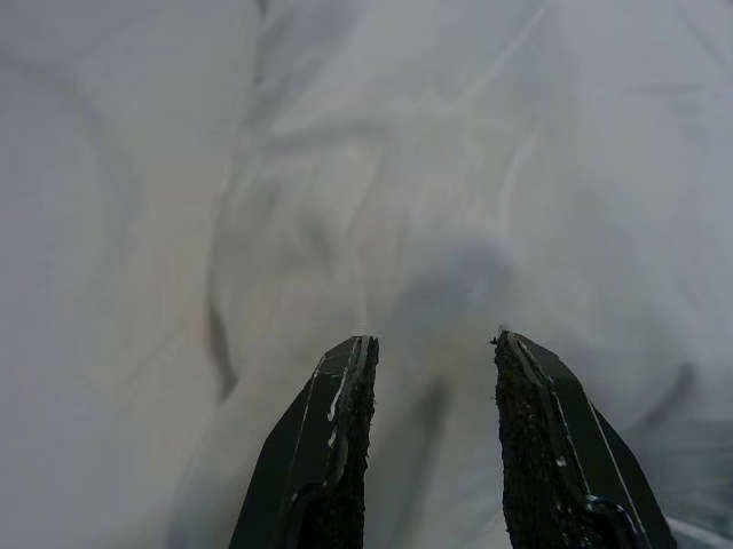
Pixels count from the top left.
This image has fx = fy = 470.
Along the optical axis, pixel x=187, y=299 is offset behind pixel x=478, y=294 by five inches.
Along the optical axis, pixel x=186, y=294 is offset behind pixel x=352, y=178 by four inches.
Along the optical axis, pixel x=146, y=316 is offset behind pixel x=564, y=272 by five inches.
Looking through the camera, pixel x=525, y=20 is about eight inches away.
